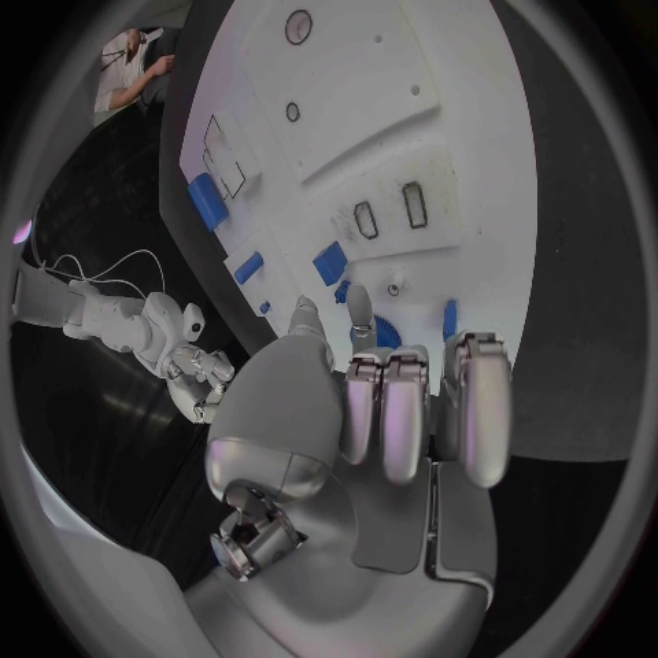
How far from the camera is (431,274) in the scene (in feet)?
0.416

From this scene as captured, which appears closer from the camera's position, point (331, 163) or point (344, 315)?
point (331, 163)

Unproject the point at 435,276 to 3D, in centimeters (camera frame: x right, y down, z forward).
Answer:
(7.7, -3.3, 12.5)

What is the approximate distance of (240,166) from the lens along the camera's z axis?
5.23 inches

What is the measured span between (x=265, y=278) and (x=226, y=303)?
285 millimetres

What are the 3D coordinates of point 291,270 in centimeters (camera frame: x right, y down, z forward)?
(-4.8, -5.7, 21.4)

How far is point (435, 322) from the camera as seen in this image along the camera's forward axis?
0.489ft

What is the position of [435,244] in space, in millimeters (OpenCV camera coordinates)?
(66, -45, 105)

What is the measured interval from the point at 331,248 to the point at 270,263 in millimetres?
99

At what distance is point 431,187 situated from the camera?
0.086 m

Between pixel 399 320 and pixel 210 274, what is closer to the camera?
pixel 399 320

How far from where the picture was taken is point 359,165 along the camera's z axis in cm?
10.7

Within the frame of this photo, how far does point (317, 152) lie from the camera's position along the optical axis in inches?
4.22

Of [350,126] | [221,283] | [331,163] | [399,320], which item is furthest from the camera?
[221,283]

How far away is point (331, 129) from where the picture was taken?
0.304 ft

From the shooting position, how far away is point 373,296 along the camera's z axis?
173 millimetres

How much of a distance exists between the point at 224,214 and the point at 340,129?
7.36 inches

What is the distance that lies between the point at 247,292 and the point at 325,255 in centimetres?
19.5

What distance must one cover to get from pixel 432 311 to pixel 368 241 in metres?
0.071

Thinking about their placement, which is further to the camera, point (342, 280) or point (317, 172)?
point (342, 280)

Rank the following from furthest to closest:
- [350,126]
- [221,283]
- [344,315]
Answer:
[221,283]
[344,315]
[350,126]

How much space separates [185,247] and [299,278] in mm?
417

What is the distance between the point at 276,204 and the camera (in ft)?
0.543
